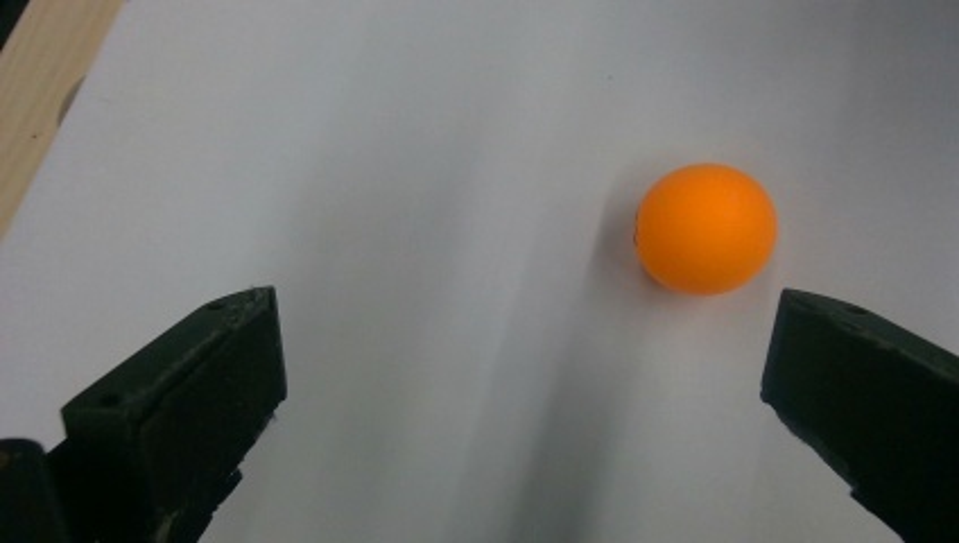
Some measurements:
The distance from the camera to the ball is 0.134 metres.
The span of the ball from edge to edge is 0.038 metres.
